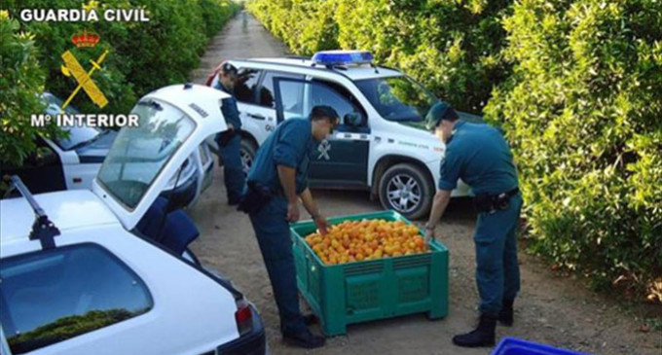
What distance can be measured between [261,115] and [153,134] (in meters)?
4.63

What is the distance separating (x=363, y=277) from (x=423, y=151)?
10.0 feet

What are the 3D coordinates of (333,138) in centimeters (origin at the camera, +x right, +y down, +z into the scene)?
(3, -52, 889)

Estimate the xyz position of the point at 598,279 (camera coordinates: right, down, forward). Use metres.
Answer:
(2.61, 1.00, 6.54)

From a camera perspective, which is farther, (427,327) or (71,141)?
(71,141)

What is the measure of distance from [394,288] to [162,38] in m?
10.7

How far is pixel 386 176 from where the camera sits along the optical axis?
8703mm

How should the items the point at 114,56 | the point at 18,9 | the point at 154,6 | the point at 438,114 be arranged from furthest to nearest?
the point at 154,6 → the point at 114,56 → the point at 18,9 → the point at 438,114

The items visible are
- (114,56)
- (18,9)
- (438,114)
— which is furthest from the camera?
(114,56)

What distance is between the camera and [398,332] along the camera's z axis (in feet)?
19.3

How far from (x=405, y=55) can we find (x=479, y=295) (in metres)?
6.08

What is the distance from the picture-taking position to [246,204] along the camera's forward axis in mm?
5344

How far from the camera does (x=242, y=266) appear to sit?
743cm

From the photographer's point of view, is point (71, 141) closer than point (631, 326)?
No

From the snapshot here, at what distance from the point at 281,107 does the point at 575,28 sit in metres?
4.38

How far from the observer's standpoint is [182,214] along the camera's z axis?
5000 millimetres

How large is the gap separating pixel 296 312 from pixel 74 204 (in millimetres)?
2216

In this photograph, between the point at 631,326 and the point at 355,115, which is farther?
the point at 355,115

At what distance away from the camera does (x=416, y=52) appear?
36.3 feet

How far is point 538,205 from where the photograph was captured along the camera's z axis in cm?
692

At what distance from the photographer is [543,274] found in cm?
718

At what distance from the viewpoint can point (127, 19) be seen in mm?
12250

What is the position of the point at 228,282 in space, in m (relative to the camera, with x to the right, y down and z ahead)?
(-0.64, 0.66, 4.18)
